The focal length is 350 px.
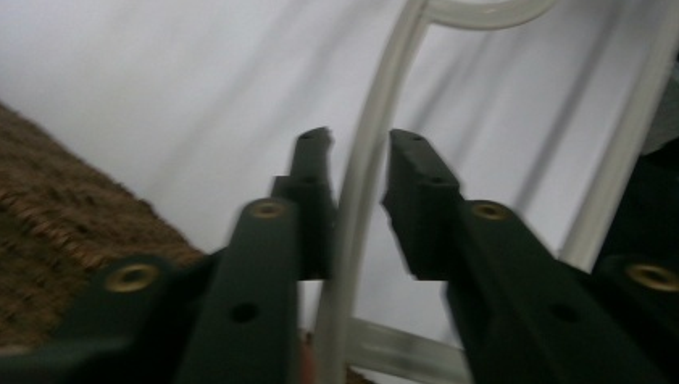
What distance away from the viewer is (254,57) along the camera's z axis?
0.250 metres

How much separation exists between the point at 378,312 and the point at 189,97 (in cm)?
19.1

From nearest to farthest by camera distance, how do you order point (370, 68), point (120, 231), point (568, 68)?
point (120, 231), point (370, 68), point (568, 68)

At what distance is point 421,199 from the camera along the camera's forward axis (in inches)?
3.26

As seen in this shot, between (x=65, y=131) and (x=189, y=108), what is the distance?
0.076m

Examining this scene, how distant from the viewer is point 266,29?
25.6 centimetres

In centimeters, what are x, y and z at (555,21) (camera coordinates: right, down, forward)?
(18.6, -14.6, 29.9)

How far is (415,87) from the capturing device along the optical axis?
26.7 centimetres

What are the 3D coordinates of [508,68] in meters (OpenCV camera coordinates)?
(0.138, -0.100, 0.284)

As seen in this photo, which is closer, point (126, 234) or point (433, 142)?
point (126, 234)

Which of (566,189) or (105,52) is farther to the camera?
(566,189)

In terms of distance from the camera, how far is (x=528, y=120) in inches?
10.89

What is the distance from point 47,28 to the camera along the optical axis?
0.758ft

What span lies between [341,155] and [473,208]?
0.171 metres

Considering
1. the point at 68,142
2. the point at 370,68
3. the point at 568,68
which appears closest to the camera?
the point at 68,142

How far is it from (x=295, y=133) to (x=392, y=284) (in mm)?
122

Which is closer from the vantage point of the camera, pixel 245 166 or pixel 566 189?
pixel 245 166

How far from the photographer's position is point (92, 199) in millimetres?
156

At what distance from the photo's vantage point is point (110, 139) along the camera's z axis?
0.222 m

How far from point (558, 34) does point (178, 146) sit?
1.044 ft

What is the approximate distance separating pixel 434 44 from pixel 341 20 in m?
0.076

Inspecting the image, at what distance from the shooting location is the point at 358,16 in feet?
0.891

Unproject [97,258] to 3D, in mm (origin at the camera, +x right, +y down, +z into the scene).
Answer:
(-73, 20, 104)
